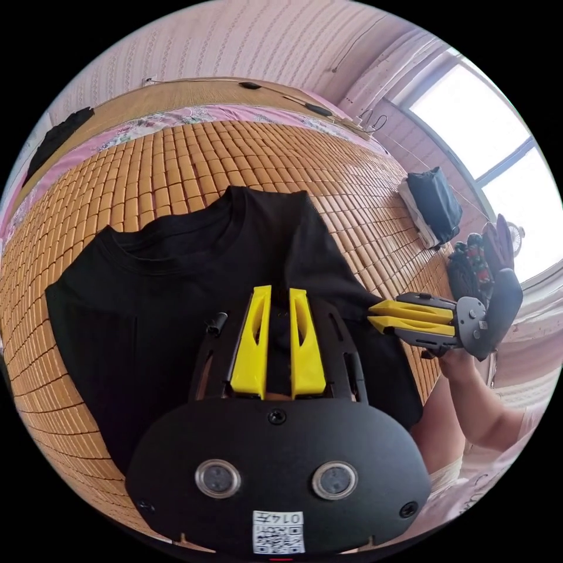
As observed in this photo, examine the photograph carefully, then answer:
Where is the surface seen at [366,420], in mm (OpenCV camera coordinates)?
(29, 46, 42)

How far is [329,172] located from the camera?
0.33m

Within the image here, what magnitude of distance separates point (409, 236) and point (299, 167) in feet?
1.21

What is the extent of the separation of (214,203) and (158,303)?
0.15m

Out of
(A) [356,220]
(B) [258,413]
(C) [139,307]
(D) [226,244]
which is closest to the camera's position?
(B) [258,413]

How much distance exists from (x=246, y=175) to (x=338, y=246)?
199mm

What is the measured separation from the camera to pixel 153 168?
185 mm

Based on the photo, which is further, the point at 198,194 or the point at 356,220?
the point at 356,220

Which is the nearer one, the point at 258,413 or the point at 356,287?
the point at 258,413

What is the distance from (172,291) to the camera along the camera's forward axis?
152 mm

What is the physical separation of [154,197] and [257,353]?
25.8 cm

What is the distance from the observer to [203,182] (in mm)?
209

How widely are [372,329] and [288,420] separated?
0.743ft

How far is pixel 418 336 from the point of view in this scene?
0.515ft

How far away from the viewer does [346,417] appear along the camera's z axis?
0.144 feet

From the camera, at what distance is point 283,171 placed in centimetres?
27.4

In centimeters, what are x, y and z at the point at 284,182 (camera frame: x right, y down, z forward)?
(0.4, -19.2, 26.7)

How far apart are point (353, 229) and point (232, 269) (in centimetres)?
24.4

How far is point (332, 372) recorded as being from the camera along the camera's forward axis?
65 mm

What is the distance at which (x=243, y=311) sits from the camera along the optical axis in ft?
0.32

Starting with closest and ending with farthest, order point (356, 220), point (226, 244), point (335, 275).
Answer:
point (226, 244), point (335, 275), point (356, 220)

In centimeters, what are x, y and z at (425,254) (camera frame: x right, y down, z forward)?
(46.4, -10.7, 41.1)
